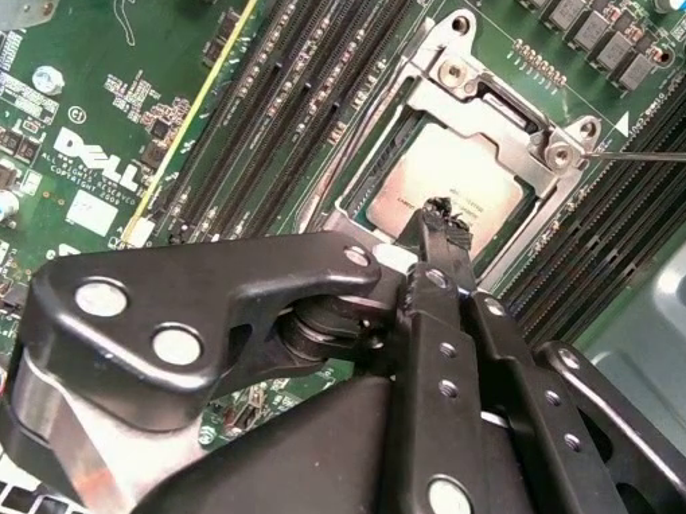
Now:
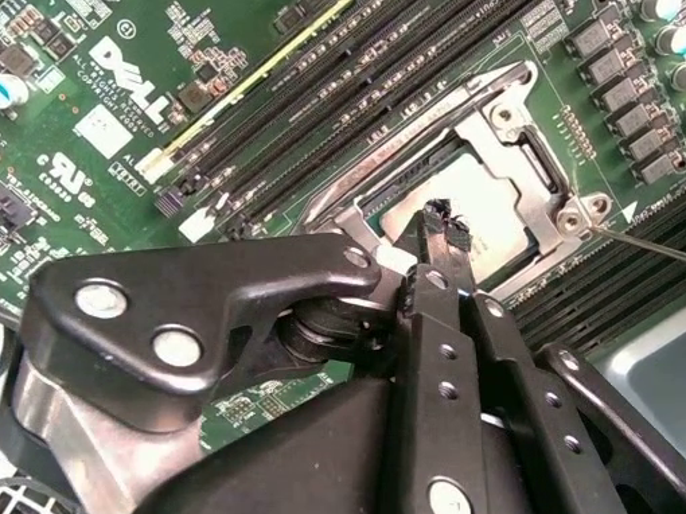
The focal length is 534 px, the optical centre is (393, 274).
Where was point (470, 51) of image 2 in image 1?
[397, 21]
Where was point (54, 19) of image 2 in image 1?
[14, 128]
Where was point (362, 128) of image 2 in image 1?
[318, 132]
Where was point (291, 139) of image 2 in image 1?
[256, 164]
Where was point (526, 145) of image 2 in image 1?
[488, 95]
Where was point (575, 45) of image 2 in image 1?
out of view
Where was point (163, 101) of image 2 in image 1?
[132, 169]
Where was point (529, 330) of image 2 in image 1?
[555, 277]
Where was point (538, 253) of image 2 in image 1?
[538, 198]
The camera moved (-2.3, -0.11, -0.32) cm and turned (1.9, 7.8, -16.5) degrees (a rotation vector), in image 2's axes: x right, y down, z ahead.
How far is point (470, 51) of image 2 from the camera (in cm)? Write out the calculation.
Match in image 1: (397, 21)
Lens distortion: small
With the camera's turn undone = (397, 21) rotated by (-1.9, -7.8, 16.5) degrees = (394, 43)
Shift in x = 394 − 470 = -76 px
Pixels from centre = 394 − 393 = 1 px
Depth = (focal length × move right − pixels from centre × move ahead) ÷ shift = (534 × (-2.3) − 1 × (-0.32)) ÷ (-76) = (-1228.2 − (-0.32)) ÷ (-76) = -1227.88 ÷ (-76) = 16.2 cm
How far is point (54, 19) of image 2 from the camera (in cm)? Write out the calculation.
Match in image 1: (14, 128)
Lens distortion: small
With the camera's turn undone = (14, 128) rotated by (-1.9, -7.8, 16.5) degrees = (-37, 10)
Shift in x = -37 − 54 = -91 px
Pixels from centre = -37 − 393 = -430 px
Depth = (focal length × move right − pixels from centre × move ahead) ÷ shift = (534 × (-2.3) − (-430) × (-0.32)) ÷ (-91) = (-1228.2 − 137.6) ÷ (-91) = -1365.8 ÷ (-91) = 15.0 cm
